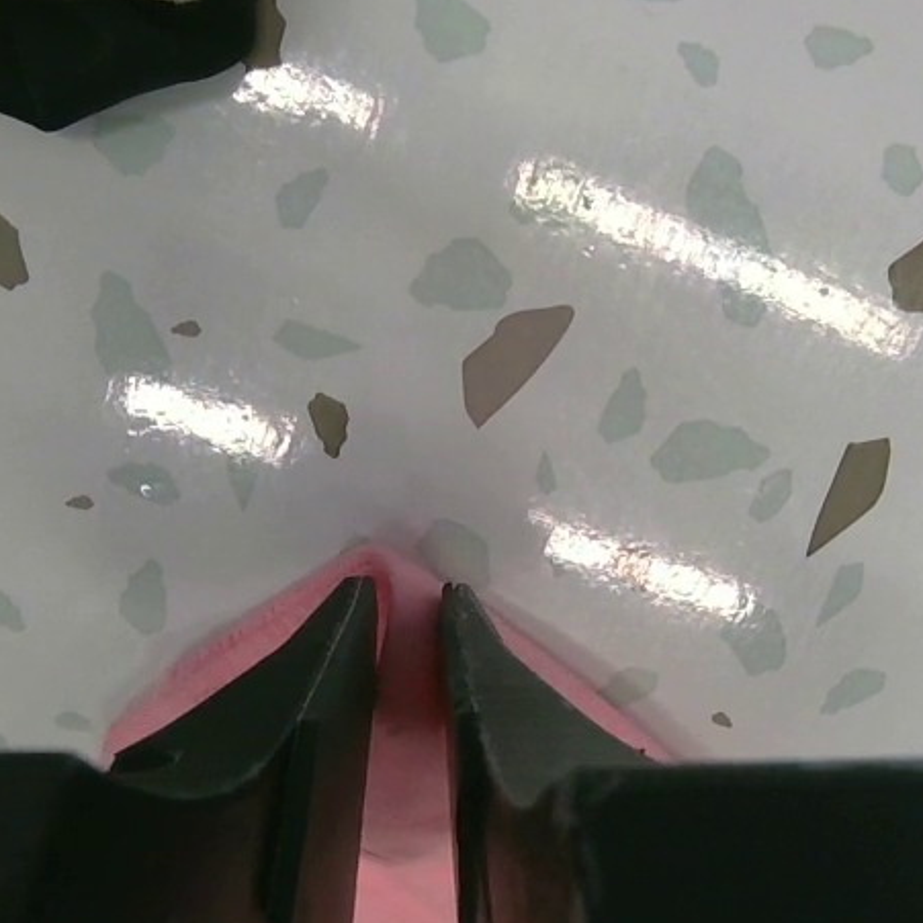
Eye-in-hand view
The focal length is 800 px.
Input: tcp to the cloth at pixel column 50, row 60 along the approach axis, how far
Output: 43 millimetres
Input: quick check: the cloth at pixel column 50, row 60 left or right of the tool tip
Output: Left
